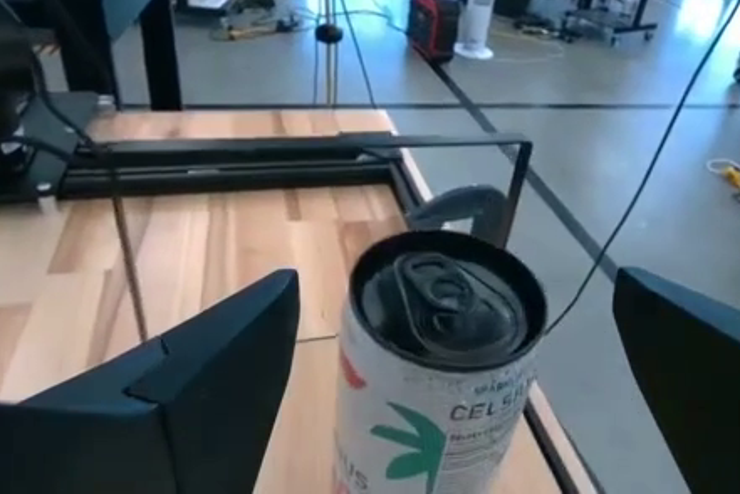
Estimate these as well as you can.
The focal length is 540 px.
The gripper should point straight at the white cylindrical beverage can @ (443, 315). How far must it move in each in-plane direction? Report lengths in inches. left 0.1, down 0.9
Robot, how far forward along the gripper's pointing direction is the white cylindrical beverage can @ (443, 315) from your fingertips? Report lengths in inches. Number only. 1.1
